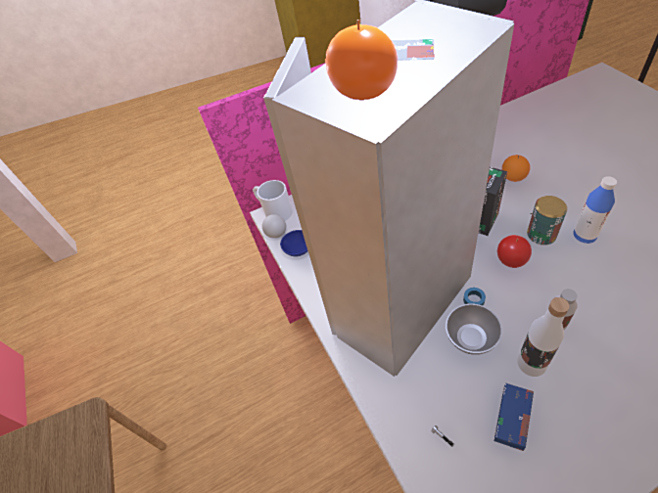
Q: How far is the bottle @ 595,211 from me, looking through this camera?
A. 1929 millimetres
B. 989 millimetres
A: B. 989 millimetres
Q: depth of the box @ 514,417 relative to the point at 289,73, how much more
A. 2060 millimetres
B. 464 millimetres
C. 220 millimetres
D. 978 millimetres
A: C. 220 millimetres
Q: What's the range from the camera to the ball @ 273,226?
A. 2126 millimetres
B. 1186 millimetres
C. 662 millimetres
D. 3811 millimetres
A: B. 1186 millimetres
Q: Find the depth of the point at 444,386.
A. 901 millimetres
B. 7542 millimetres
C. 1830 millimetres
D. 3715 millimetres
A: A. 901 millimetres
